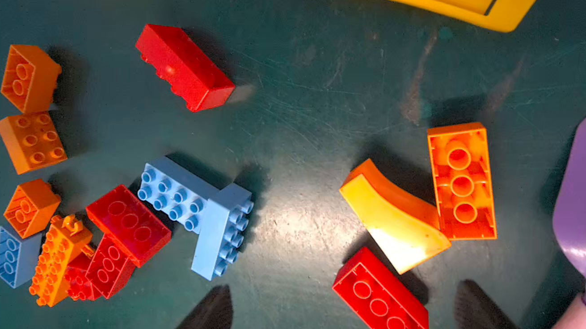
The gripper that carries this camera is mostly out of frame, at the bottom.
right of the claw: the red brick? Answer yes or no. Yes.
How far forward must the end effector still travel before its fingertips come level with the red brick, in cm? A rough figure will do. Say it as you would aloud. Eight centimetres.
